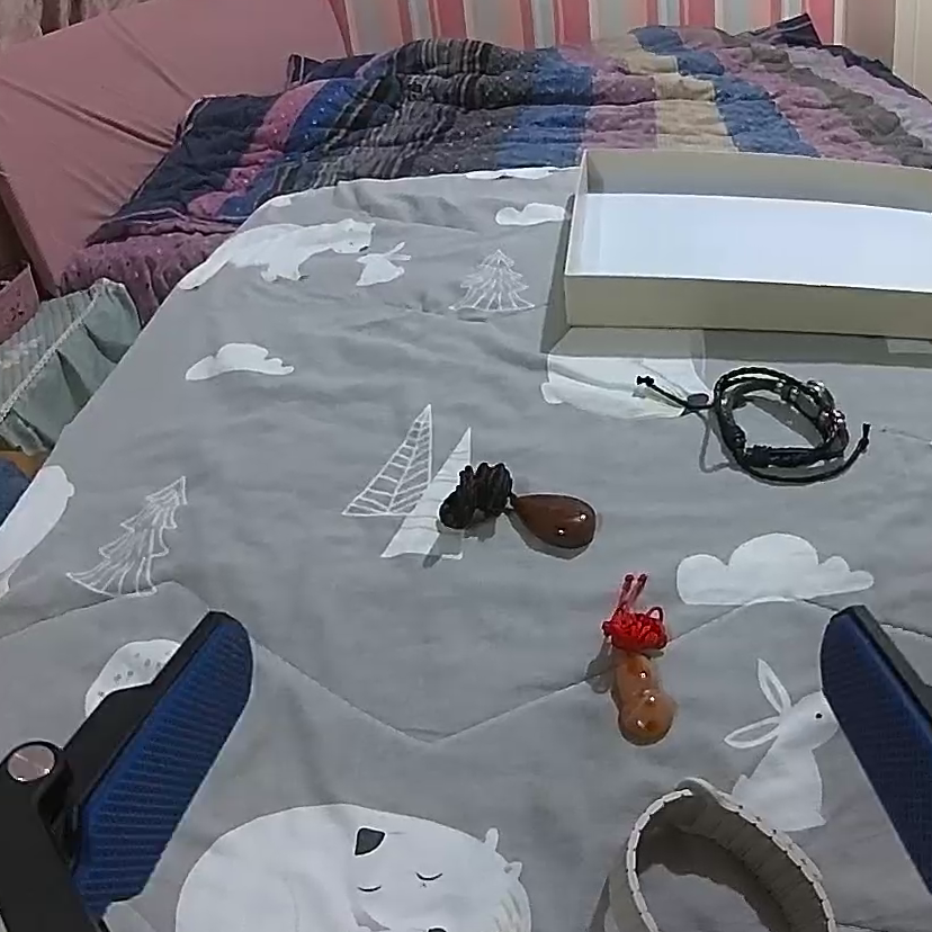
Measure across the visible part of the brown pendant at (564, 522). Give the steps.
Real span ≈ 3.3 cm
Endpoints: (519, 519), (595, 525)
Apparent span = √((595 - 519)² + (525 - 519)²) = 76 px
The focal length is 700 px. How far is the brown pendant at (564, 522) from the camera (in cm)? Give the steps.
Distance = focal length × real span / apparent span = 700 × 3.3 / 76 = 30.4 cm
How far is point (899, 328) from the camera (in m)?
0.383
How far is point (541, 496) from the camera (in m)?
0.304
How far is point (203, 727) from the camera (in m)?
0.091
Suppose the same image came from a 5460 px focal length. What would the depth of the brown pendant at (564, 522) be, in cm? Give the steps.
Distance = focal length × real span / apparent span = 5460 × 3.3 / 76 = 237.1 cm
